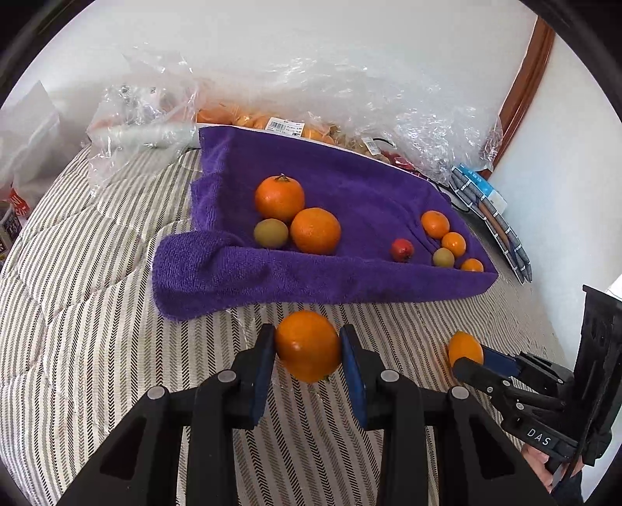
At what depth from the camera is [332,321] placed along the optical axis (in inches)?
6.55

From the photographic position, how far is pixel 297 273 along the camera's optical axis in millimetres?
146

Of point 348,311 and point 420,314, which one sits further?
point 420,314

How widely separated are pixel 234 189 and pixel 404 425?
199 mm

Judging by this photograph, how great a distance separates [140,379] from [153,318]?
0.129 ft

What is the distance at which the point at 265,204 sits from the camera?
185mm

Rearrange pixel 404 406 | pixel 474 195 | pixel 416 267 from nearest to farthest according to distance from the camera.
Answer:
pixel 404 406 < pixel 416 267 < pixel 474 195

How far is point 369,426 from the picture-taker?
66 millimetres

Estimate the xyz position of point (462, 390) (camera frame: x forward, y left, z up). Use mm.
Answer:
(65, -56, -43)

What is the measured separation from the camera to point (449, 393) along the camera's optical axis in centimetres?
6.6

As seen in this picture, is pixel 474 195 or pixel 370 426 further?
pixel 474 195

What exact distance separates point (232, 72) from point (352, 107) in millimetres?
229

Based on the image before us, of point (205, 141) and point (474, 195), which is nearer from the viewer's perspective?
point (205, 141)

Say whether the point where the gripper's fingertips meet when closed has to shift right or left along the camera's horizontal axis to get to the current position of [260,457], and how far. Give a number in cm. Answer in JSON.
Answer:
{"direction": "left", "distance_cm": 2.4}

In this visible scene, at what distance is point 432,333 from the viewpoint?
187 mm

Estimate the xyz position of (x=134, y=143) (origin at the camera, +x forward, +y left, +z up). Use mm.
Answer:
(192, 200, 146)

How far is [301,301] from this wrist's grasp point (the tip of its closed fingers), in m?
0.04

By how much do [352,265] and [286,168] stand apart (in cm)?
17.0

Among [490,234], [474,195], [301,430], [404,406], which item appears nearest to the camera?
[404,406]

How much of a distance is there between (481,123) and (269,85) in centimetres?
39.1

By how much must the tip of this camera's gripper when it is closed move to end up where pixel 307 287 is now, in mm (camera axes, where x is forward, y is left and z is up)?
(25, 0, 24)

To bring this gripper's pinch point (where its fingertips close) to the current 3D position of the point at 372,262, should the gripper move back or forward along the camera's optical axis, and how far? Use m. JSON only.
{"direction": "forward", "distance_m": 0.031}

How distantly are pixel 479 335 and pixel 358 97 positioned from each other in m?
0.43

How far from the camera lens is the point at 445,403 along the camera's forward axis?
6.5 centimetres

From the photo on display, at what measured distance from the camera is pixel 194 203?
0.525 ft

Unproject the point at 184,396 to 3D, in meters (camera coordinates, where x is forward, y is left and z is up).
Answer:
(0.070, 0.045, -0.046)

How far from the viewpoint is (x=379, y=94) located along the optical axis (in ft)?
1.16
